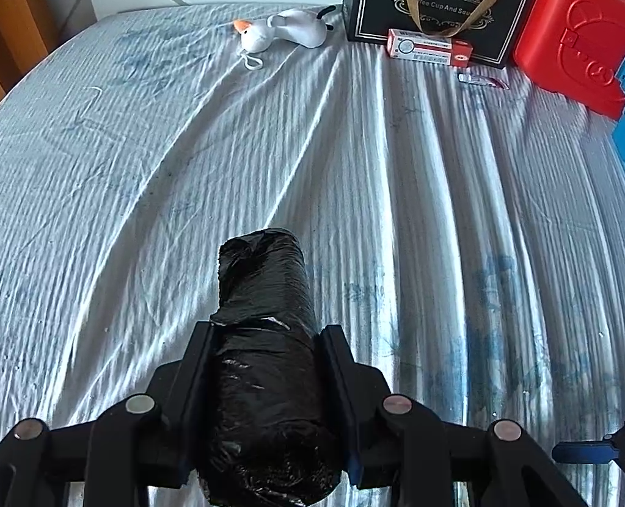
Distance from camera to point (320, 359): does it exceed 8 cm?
Yes.

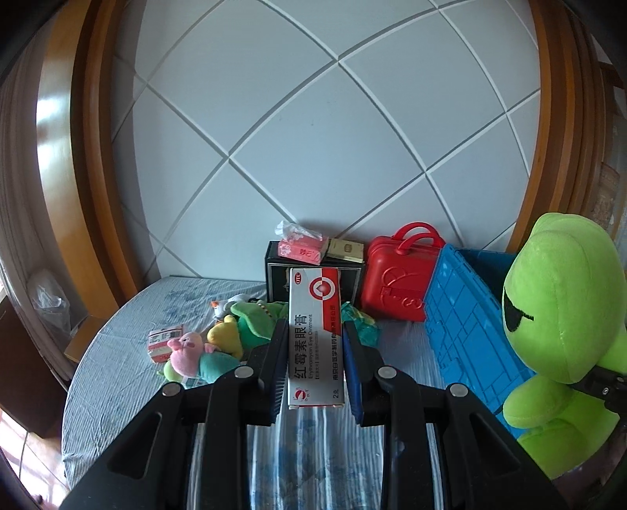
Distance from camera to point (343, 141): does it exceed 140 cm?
No.

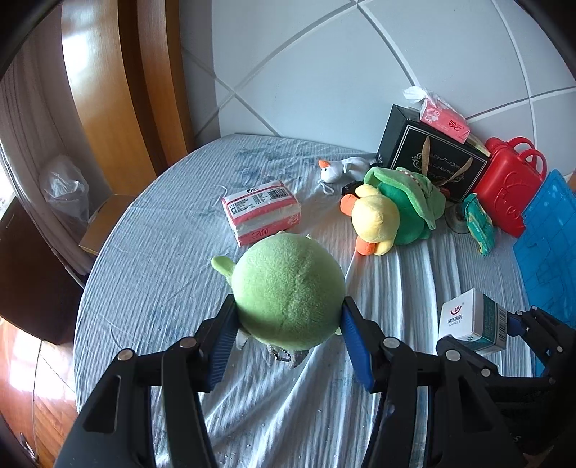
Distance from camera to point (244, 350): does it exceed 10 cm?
Yes.

